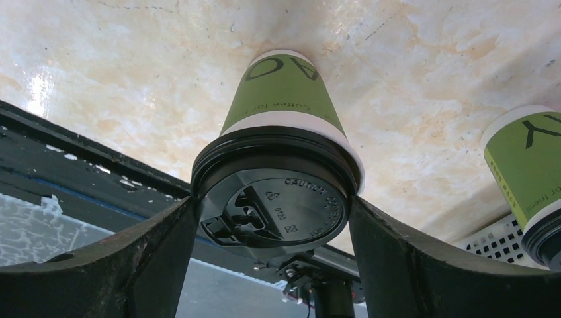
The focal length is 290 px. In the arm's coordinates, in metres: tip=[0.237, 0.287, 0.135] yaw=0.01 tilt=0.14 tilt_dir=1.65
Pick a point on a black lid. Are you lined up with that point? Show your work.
Black lid: pixel (275, 182)
Going straight down, the gripper lands at: (273, 200)
Offset right in the image ≈ 0.001 m
Offset up in the image ≈ 0.024 m
Image right, in the arm's axes = (cos(yaw), sin(yaw)) = (cos(0.01), sin(0.01)) = (1.000, 0.010)
Image up, in the arm's axes = (-sin(yaw), cos(yaw)) = (-0.010, 1.000)
Move = offset right × image right + offset up × image up = 0.001 × (1.000, 0.010) + 0.024 × (-0.010, 1.000) = (0.001, 0.024) m
Goal = tip + move = (0.237, 0.287) + (0.001, 0.024) = (0.238, 0.311) m
Distance to move = √(0.001² + 0.024²) = 0.024 m
Lined up (within 0.02 m)? 0.024 ≥ 0.02, so no
